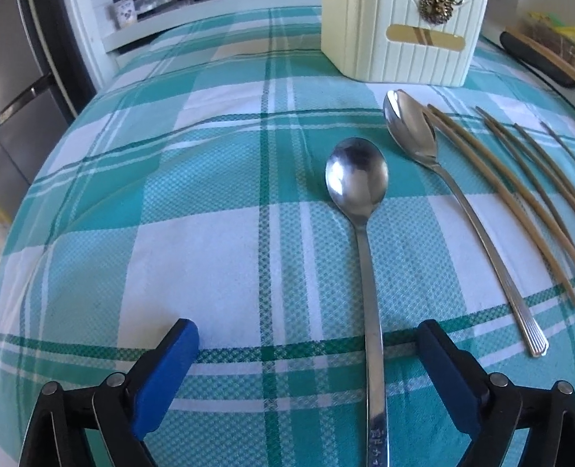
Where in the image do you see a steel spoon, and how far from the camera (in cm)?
(367, 289), 12.0 cm

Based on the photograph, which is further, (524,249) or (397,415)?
(524,249)

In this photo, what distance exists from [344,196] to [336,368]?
0.286ft

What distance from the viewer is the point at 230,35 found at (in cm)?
37.7

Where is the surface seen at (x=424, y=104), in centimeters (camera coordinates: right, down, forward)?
(12.6, -12.4, 21.1)

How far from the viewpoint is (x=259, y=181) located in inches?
6.42

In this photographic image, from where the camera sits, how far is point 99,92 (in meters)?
0.315

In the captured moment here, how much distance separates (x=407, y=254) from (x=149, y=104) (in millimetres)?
287

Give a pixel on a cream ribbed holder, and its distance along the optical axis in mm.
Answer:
[400,30], 185 mm

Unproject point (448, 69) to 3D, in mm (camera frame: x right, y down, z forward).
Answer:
(171, -184, 218)

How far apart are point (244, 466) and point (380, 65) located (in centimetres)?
31.4

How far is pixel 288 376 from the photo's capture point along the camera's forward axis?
0.101 meters

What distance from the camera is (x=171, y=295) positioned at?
125 millimetres

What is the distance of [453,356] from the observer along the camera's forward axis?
73 millimetres

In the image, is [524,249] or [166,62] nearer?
[524,249]

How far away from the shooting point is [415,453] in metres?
0.075

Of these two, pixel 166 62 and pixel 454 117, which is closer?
pixel 454 117

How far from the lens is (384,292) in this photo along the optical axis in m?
0.119

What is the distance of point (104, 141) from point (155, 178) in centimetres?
11.7
